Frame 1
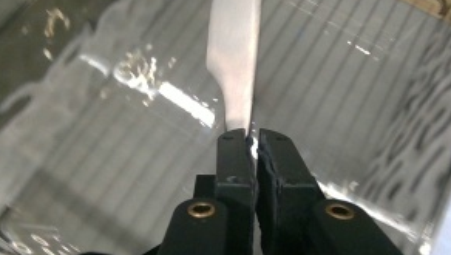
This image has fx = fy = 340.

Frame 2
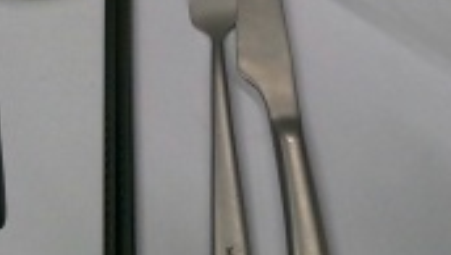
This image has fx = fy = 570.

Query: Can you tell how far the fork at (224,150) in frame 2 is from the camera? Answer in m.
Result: 0.196 metres
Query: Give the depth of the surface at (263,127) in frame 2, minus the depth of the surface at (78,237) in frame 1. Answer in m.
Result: 0.040 metres
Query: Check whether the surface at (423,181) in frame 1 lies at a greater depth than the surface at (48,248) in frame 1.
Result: no
